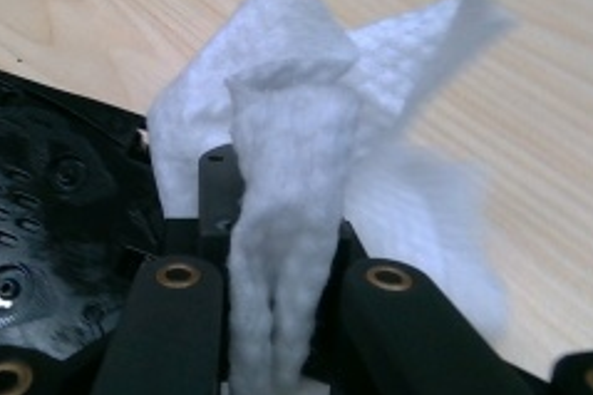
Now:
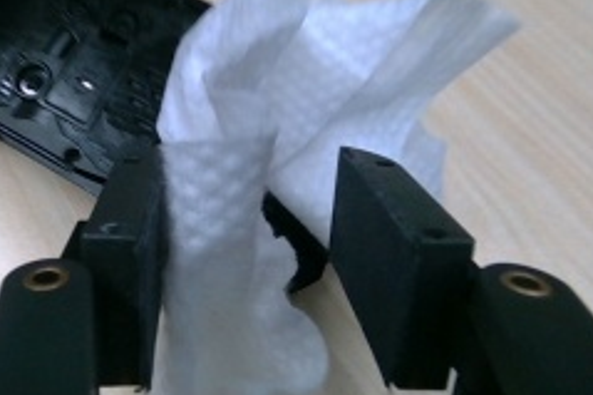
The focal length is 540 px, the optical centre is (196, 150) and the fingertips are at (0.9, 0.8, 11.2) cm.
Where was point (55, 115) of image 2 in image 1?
out of view
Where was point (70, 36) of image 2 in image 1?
out of view
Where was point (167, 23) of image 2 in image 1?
[5, 119]
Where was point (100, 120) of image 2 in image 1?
out of view
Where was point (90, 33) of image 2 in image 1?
out of view
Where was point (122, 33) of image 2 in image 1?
out of view
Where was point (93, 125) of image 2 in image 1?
out of view
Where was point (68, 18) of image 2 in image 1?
out of view
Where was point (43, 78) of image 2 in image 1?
out of view
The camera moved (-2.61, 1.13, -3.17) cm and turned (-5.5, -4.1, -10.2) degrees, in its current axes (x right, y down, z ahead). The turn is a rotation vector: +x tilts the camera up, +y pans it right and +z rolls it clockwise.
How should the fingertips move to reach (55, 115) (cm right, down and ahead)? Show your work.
Match in image 1: out of view, so can't triangulate
Estimated depth ≈ 15.1 cm
Right of the camera = (x − centre x) × depth ÷ focal length = (55 − 196) × 15.1 ÷ 540 = -3.9 cm
Down from the camera = (y − centre y) × depth ÷ focal length = (115 − 150) × 15.1 ÷ 540 = -1.0 cm
Offset = (right, down, depth) − fingertips = (-3.9, -1.0, 15.1) − (0.9, 0.8, 11.2) = (-4.8, -1.8, 3.9) cm
Between the fingers? no
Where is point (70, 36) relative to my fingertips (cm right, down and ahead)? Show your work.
Match in image 1: out of view, so can't triangulate
Estimated depth ≈ 15.9 cm
Right of the camera = (x − centre x) × depth ÷ focal length = (70 − 196) × 15.9 ÷ 540 = -3.7 cm
Down from the camera = (y − centre y) × depth ÷ focal length = (36 − 150) × 15.9 ÷ 540 = -3.4 cm
Offset = (right, down, depth) − fingertips = (-3.7, -3.4, 15.9) − (0.9, 0.8, 11.2) = (-4.6, -4.2, 4.7) cm
Between the fingers? no
